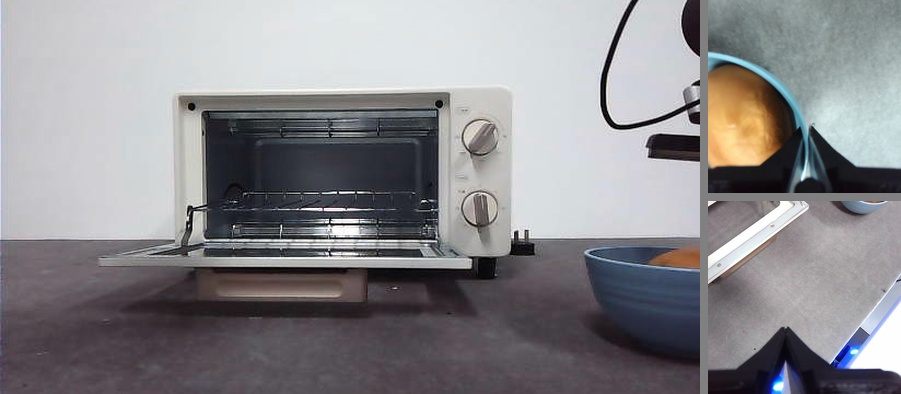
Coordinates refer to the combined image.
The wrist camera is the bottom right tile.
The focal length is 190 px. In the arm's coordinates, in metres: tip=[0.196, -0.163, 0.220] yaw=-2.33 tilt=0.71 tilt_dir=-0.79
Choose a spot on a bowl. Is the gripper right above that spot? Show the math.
Bowl: at (860, 206)
Where the gripper would land: (783, 355)
Gap right in the image ~ 0.154 m
Gap up in the image ~ 0.280 m
Image right, in the arm's axes = (cos(yaw), sin(yaw)) = (cos(-2.33), sin(-2.33)) = (-0.688, -0.725)
Image up, in the arm's axes = (-sin(yaw), cos(yaw)) = (0.725, -0.688)
Move = gap right * image right + gap up * image up = 0.154 * (-0.688, -0.725) + 0.280 * (0.725, -0.688) = (0.097, -0.304) m
New position = tip + move = (0.196, -0.163) + (0.097, -0.304) = (0.293, -0.467) m
Length of the move = sqrt(0.097**2 + (-0.304)**2) = 0.319 m
Lined up (within 0.02 m)? 0.319 >= 0.02, so no
